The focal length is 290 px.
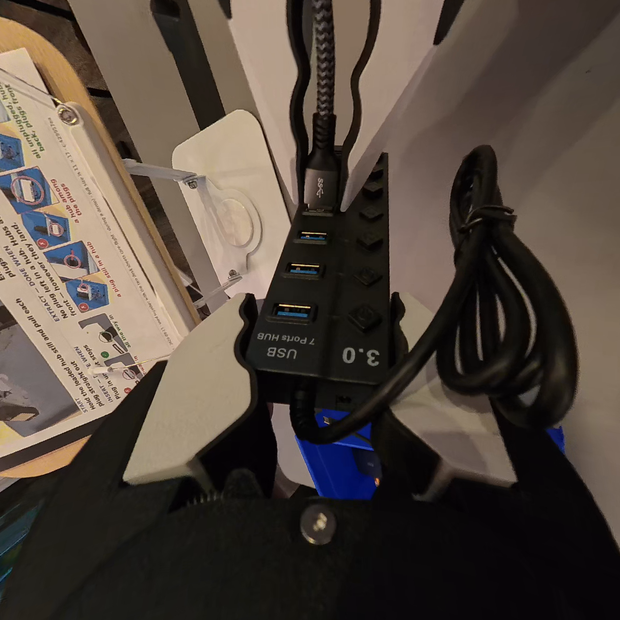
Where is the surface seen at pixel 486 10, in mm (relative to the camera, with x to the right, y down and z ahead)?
(129, -217, 217)

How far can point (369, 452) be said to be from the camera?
0.463m

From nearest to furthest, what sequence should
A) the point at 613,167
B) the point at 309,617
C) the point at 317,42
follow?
the point at 309,617 → the point at 317,42 → the point at 613,167

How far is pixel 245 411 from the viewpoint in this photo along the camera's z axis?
7.2 cm

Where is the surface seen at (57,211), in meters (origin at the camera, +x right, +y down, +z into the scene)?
(-0.200, -0.077, 0.245)

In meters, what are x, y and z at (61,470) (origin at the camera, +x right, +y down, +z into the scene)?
(-3.396, 2.212, 4.079)

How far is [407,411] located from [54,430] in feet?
1.148

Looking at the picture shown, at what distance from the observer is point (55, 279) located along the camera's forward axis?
25.6cm

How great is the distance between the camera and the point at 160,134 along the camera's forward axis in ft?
1.377

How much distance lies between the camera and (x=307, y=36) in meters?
0.126

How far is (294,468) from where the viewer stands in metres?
0.632

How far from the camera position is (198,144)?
15.37 inches

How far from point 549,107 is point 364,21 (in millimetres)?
166

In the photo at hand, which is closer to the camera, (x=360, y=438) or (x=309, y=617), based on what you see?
(x=309, y=617)

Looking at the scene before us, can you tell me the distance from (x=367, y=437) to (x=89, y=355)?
0.298 meters

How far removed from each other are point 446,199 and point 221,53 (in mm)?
286

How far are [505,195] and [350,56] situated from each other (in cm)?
18.6

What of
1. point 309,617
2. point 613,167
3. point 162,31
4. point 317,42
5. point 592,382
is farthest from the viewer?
point 162,31

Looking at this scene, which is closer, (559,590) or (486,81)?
(559,590)

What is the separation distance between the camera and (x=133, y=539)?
1.85 inches

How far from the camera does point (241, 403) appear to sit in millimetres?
75

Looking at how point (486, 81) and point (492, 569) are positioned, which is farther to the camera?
point (486, 81)

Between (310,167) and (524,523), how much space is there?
13.3 centimetres
